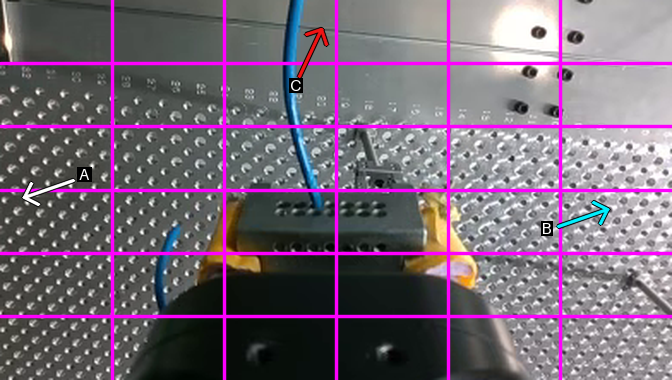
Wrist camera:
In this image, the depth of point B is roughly 18.7 inches.
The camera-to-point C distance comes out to 15.9 inches.
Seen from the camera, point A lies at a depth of 17.9 inches.
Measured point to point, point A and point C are 11.8 inches apart.
